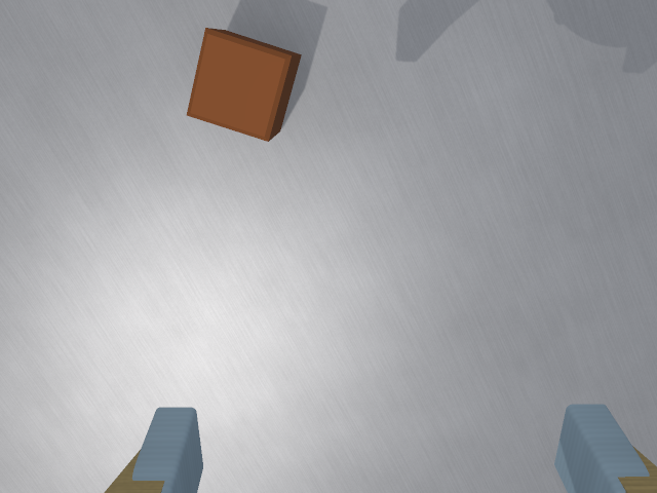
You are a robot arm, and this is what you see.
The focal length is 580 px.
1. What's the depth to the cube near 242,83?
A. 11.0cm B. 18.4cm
B
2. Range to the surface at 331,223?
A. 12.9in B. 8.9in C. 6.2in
B
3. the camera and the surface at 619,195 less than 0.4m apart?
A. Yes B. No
A
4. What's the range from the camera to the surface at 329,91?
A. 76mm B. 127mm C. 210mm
C
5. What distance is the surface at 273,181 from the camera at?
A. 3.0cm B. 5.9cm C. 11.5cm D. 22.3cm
D
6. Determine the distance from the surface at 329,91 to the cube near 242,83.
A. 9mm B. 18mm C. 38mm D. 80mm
C
